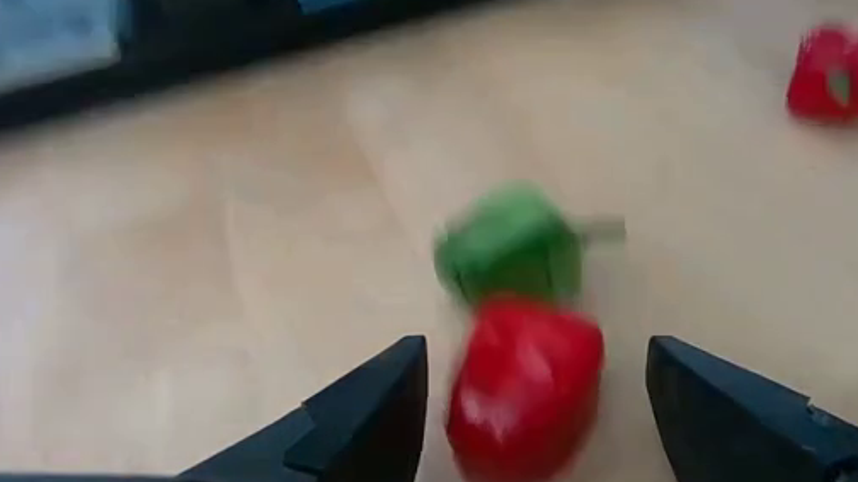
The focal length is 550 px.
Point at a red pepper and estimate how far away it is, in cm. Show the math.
Pixel: (841, 55)
Edges: (824, 122), (849, 30)
Span in the image = √((849 − 824)² + (122 − 30)²) = 95 px
Actual span ≈ 3.0 cm
Distance = focal length × actual span ÷ span in the image = 550 × 3.0 ÷ 95 = 17.4 cm
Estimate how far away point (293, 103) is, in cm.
19.7
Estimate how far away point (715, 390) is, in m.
0.081
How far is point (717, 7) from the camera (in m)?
0.222
